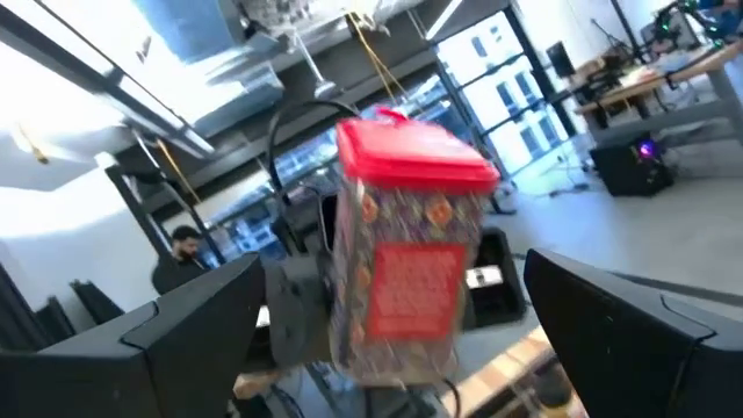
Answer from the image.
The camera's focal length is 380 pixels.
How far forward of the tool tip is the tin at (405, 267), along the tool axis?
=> 9 mm
